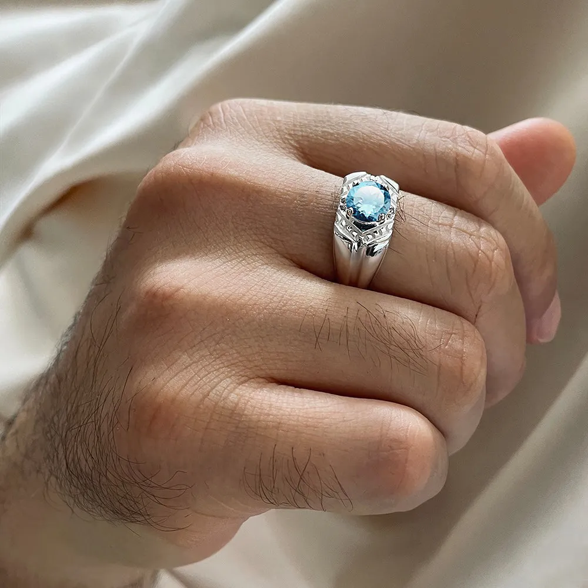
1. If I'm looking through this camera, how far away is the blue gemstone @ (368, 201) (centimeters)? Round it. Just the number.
19
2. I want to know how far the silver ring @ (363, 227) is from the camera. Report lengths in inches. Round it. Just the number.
7
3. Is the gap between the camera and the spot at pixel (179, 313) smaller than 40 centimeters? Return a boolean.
True
